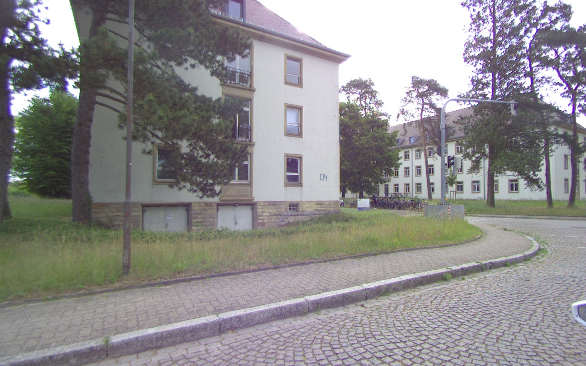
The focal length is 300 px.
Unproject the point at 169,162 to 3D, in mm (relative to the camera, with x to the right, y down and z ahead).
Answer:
(-4364, -760, 10457)

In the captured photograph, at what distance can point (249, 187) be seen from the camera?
64.8ft

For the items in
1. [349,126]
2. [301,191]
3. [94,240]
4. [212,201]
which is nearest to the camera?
[94,240]

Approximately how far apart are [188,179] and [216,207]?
8.69 m

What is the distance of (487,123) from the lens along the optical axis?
26.3m

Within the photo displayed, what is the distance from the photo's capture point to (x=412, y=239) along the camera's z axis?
27.2ft

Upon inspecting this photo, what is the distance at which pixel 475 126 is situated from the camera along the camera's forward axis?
26986 millimetres

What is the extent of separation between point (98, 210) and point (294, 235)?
11655 millimetres

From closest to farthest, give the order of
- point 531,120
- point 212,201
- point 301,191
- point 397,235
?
point 397,235 < point 212,201 < point 301,191 < point 531,120

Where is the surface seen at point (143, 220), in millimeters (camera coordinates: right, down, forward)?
(-8550, 1935, 16914)

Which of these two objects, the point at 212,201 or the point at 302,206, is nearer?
the point at 212,201

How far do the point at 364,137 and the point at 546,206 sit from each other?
18218 mm

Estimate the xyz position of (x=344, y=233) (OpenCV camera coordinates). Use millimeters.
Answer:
(1489, 1404, 9157)

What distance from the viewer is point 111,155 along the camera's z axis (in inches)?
623

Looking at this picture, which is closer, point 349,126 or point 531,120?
point 531,120

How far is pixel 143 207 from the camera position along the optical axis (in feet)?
55.6

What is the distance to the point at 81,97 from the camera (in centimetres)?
1183

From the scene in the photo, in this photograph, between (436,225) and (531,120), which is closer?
(436,225)

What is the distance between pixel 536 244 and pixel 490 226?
3.92 metres

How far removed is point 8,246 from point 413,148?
6678cm

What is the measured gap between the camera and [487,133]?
84.0 feet

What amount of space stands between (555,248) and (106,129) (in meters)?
19.5

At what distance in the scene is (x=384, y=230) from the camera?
8705 mm
